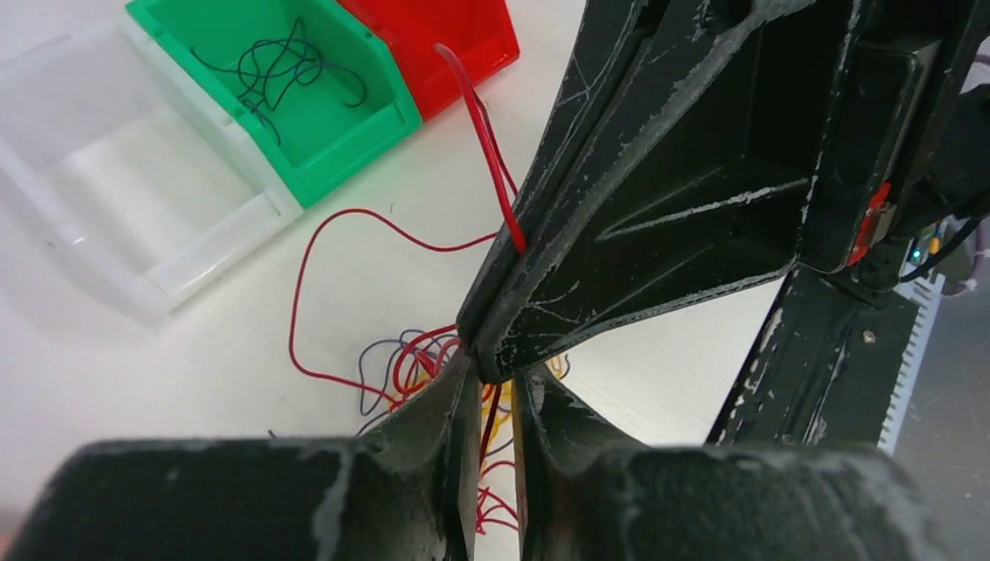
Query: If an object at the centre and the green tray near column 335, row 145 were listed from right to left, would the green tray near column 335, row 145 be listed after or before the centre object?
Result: After
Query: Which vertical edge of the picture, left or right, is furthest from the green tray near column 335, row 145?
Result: Right
